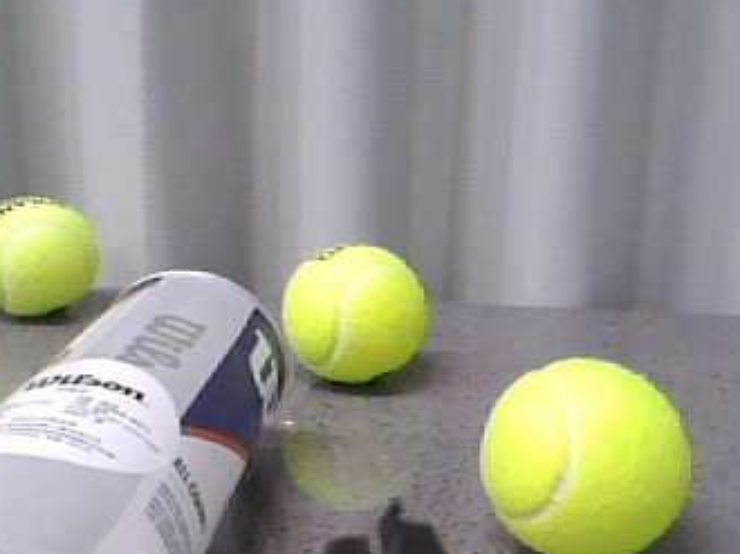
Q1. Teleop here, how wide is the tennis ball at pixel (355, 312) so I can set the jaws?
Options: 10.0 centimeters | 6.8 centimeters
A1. 6.8 centimeters

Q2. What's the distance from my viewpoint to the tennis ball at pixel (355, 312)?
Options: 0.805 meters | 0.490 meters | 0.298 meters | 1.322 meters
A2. 0.490 meters

